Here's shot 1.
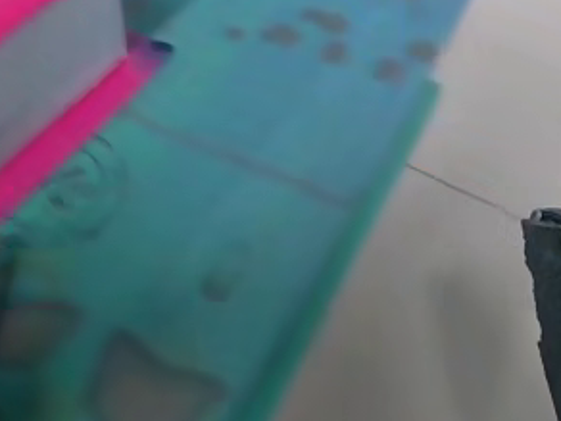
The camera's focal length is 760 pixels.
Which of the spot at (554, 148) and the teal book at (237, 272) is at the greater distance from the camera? the spot at (554, 148)
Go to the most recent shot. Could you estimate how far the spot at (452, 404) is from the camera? 5.2 in
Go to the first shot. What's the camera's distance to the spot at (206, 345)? 4.1 in
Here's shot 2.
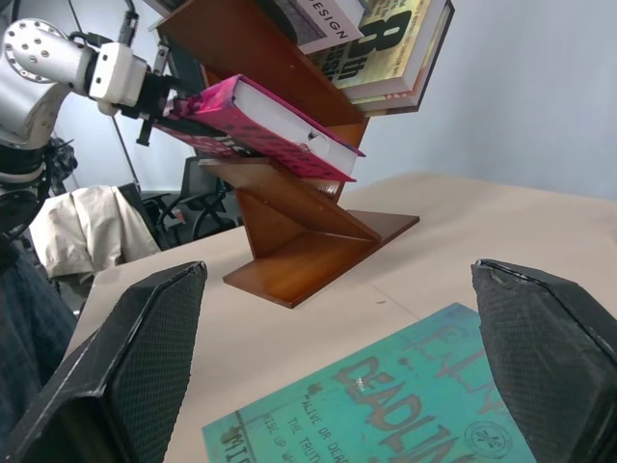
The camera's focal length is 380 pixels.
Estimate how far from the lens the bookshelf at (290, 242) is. 25.5 in
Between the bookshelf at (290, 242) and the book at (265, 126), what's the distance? 12.6 in
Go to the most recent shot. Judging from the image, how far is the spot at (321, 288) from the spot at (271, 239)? 7.0 in
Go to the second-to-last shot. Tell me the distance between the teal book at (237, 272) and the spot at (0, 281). 1.4 in
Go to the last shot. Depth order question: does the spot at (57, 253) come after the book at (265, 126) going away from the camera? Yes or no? yes
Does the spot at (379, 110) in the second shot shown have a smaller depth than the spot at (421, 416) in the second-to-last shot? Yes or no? no
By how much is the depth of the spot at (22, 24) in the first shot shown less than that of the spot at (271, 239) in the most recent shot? 21.1 in
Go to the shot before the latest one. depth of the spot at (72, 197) 4.7 in
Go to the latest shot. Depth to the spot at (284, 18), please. 16.3 in
